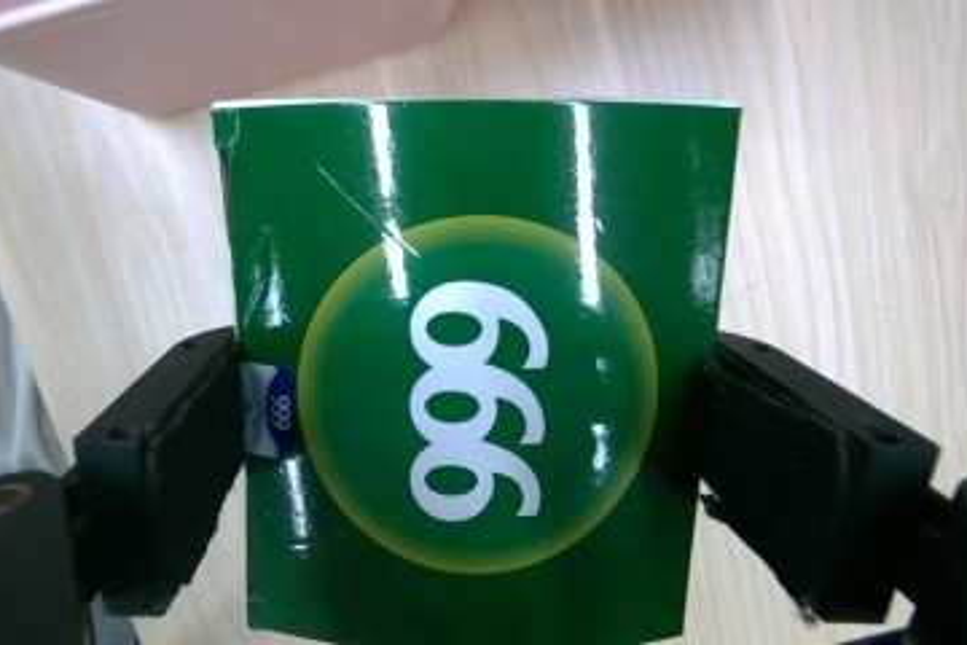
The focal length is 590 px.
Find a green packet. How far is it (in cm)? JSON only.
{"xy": [479, 240], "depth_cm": 7.2}
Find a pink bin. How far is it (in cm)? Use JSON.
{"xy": [159, 57], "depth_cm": 17.0}
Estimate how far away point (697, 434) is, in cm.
8.0
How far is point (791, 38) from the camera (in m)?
0.253
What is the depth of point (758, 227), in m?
0.267
